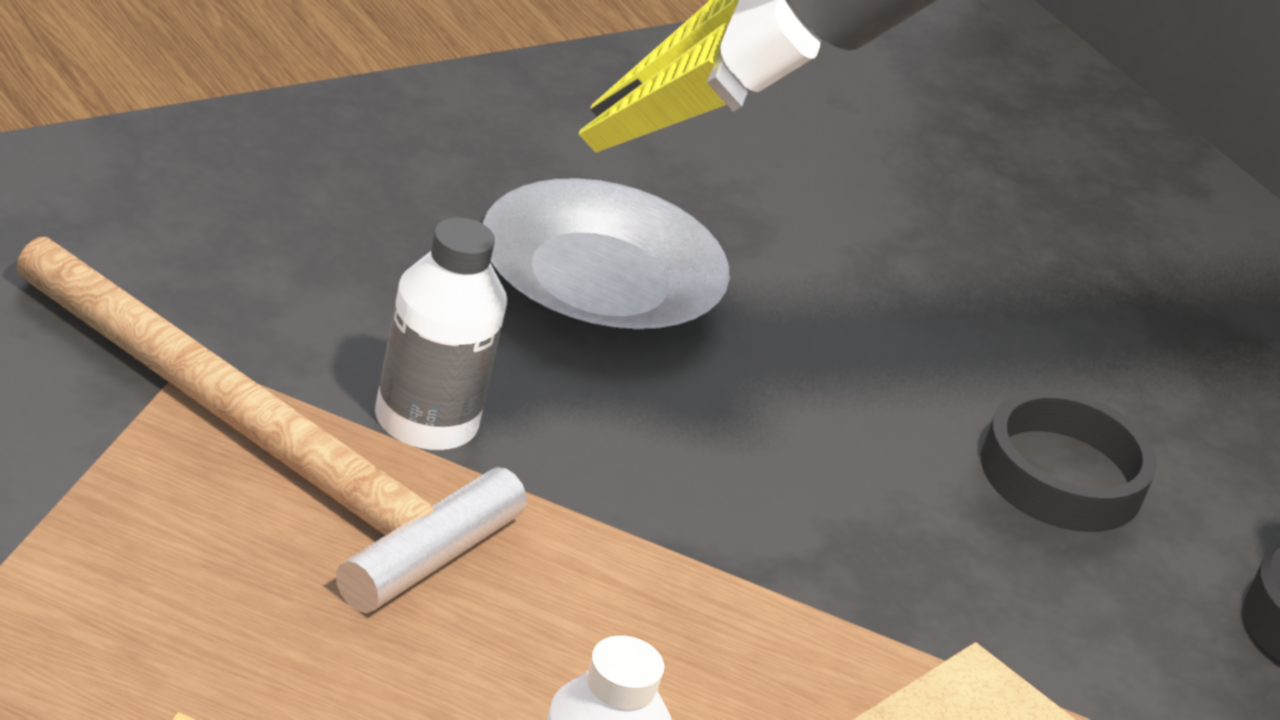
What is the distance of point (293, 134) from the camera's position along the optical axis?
161.8 centimetres

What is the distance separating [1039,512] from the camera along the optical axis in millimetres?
1472

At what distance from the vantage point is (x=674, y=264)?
5.186 feet

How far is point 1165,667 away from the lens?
1400 mm

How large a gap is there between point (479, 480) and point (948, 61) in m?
0.621

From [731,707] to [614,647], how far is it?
166mm

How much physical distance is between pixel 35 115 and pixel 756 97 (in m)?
1.446

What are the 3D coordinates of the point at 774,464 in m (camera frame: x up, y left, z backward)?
(-0.055, -0.071, -1.465)

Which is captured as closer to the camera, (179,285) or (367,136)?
(179,285)

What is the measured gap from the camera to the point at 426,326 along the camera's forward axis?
1371 mm

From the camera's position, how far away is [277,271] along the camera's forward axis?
1508 mm

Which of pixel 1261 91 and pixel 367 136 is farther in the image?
pixel 1261 91

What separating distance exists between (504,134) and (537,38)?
1.714m

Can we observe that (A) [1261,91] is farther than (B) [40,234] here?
Yes

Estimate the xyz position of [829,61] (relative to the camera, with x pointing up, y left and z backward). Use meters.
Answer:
(0.196, -0.124, -1.819)

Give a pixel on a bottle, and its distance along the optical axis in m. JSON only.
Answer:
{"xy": [443, 340], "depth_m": 1.374}

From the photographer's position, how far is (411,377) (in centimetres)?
139.2

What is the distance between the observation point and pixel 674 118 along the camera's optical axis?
124.2 centimetres
